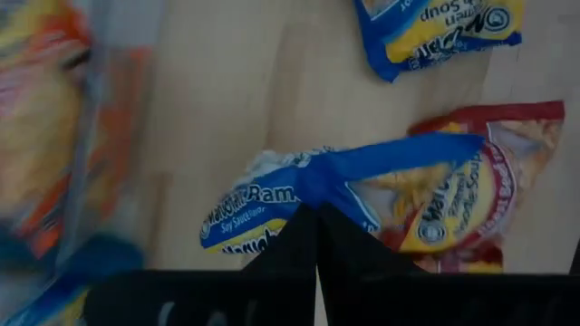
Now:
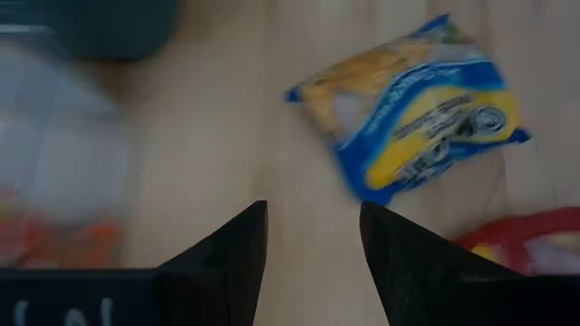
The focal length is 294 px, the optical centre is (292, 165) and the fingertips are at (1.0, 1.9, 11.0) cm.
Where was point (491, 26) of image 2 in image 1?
out of view
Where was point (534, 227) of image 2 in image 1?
[493, 114]
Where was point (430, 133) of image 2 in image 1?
[449, 21]
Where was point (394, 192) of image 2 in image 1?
[402, 70]
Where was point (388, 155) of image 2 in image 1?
[411, 33]
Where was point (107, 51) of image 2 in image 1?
out of view
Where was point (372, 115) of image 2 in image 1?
out of view
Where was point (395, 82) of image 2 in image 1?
out of view
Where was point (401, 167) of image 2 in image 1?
[417, 46]
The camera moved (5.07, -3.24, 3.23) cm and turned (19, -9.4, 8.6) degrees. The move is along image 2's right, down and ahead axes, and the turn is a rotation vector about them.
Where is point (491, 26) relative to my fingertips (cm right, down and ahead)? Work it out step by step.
In image 1: out of view, so can't triangulate
Estimated depth: about 24.0 cm
Right of the camera: about 16.5 cm
Down from the camera: about -11.5 cm
Offset = (right, down, depth) - fingertips = (16.5, -11.5, 24.0) - (1.0, 1.9, 11.0) = (15.5, -13.4, 13.0) cm
Would closing now pinch that exact spot? no
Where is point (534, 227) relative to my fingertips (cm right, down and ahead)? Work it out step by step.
In image 1: (493, 114)
Lens distortion: small
Corrected for the turn = (493, 114) rotated by (-19, 9.4, -8.6) degrees = (564, 175)
Parallax in y = 175 - 227 = -52 px
Pixels from centre = 175 - 165 = 10 px
Depth = (focal length * move down - pixels from centre * move ahead) / parallax = (294 * (-3.24) - 10 * 3.23) / (-52) = (-952.56 - 32.3) / (-52) = -984.86 / (-52) = 18.9 cm
Right of the camera: about 15.8 cm
Down from the camera: about 4.1 cm
Offset = (right, down, depth) - fingertips = (15.8, 4.1, 18.9) - (1.0, 1.9, 11.0) = (14.8, 2.2, 7.9) cm
Would closing now pinch that exact spot? no
